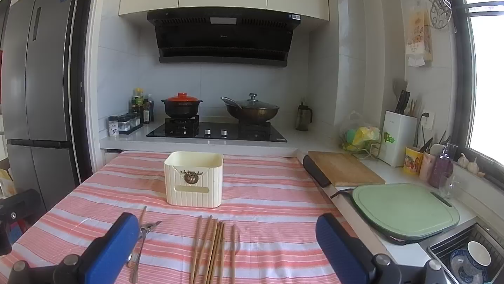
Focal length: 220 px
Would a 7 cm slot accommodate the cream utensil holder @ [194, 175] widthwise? no
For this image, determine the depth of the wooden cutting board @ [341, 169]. 70.9 cm
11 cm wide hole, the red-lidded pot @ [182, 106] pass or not no
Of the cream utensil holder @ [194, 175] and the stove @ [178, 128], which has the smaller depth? the cream utensil holder
